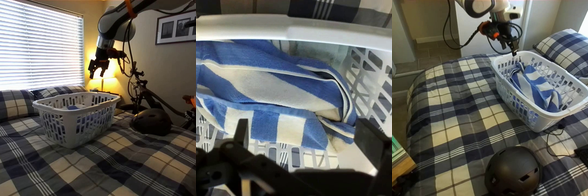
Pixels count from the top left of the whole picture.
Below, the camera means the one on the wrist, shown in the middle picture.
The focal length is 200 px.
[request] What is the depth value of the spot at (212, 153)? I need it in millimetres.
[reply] 107 millimetres from the camera.
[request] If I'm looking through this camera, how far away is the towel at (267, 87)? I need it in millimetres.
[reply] Somewhere near 434 millimetres.
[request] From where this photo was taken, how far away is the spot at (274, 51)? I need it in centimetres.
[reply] It's 43.2 centimetres away.
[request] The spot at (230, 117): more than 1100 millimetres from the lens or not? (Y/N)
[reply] N.
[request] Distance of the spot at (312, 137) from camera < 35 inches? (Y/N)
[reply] Y.
